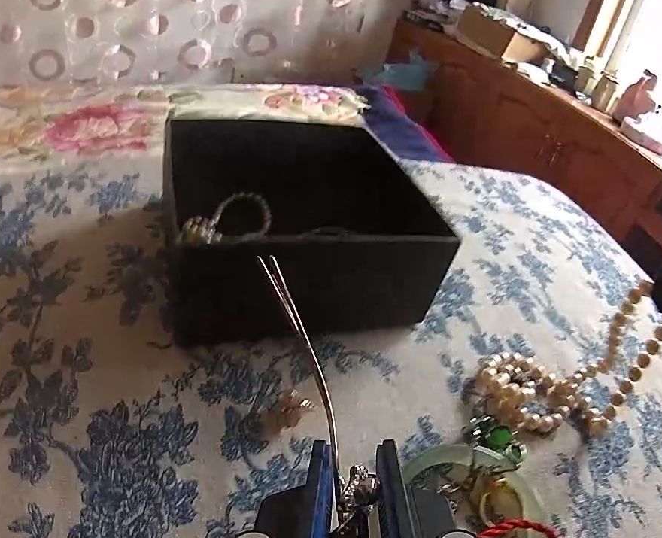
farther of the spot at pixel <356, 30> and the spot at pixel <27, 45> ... The spot at pixel <356, 30>
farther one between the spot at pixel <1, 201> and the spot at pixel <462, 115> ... The spot at pixel <462, 115>
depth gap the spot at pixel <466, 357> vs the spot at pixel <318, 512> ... 0.143 m
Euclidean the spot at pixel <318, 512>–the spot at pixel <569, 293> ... 0.285 m
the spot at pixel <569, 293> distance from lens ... 0.307 m
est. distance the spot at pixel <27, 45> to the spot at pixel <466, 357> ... 2.078 m
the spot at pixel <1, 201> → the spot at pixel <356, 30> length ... 2.085 m
